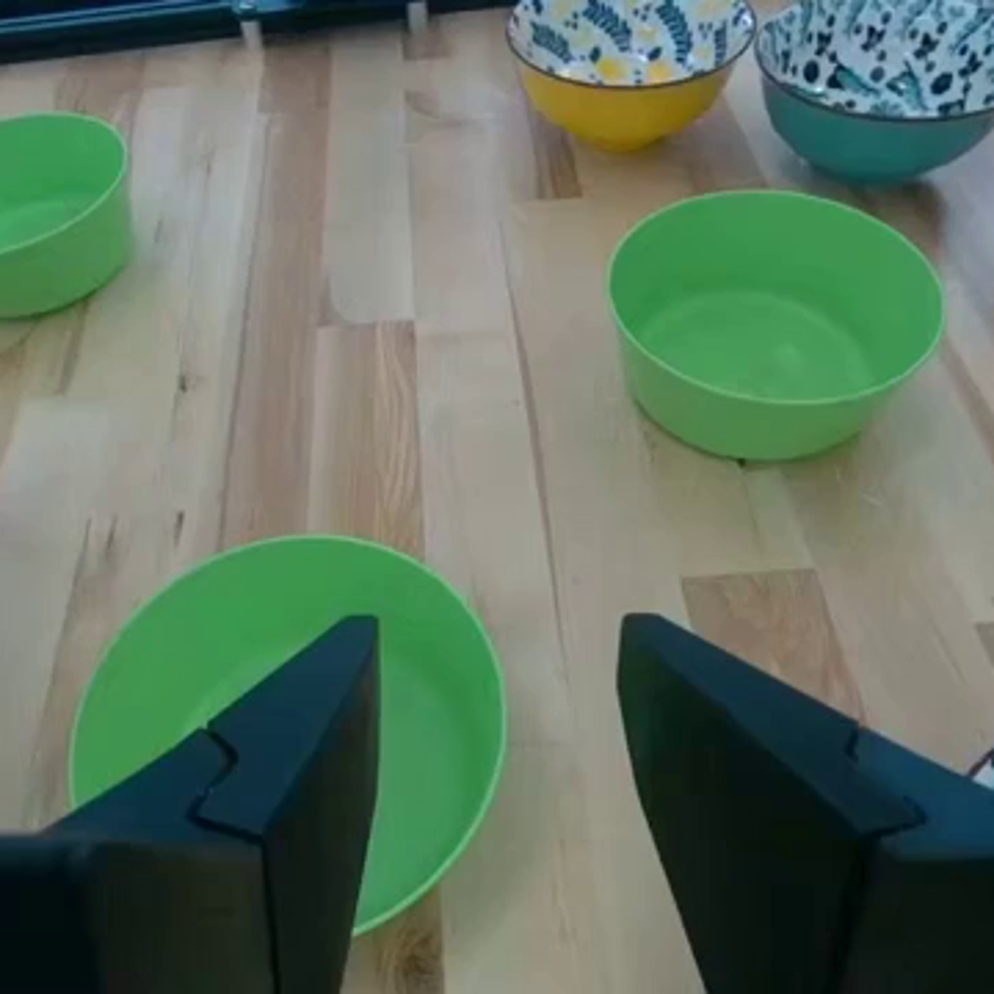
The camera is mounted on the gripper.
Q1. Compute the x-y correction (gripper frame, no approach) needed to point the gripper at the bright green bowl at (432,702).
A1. 0.8 cm left, 10.2 cm down

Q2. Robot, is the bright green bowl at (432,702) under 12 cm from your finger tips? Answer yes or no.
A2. no

